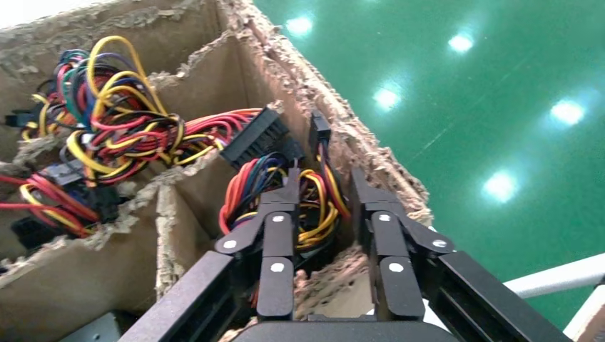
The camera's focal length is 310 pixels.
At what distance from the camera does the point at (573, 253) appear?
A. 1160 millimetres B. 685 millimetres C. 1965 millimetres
A
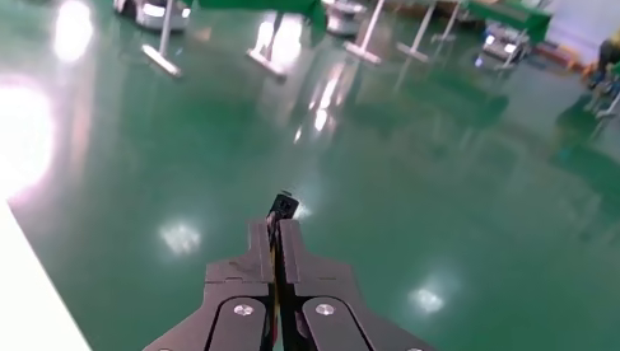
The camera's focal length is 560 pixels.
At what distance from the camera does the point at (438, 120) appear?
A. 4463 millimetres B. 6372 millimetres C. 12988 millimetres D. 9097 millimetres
A
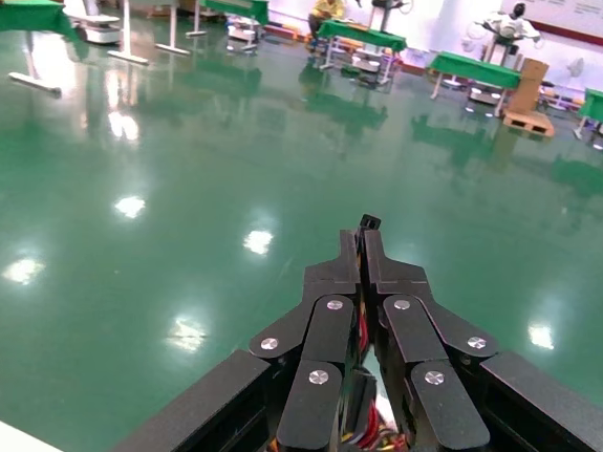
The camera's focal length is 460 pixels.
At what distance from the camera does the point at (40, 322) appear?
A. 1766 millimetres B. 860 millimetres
A
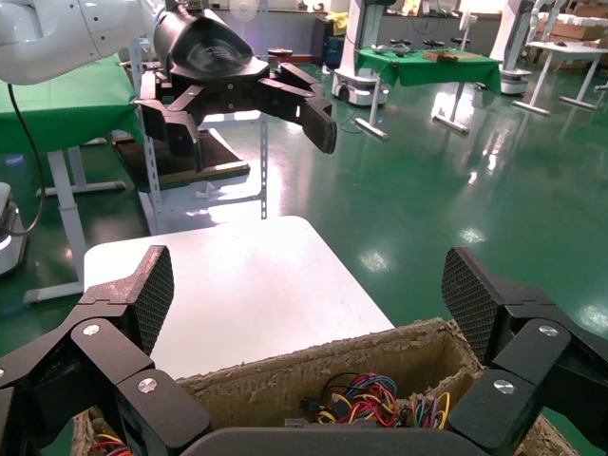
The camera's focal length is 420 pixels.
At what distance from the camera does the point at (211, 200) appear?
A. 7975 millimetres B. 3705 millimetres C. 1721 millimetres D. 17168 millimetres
C
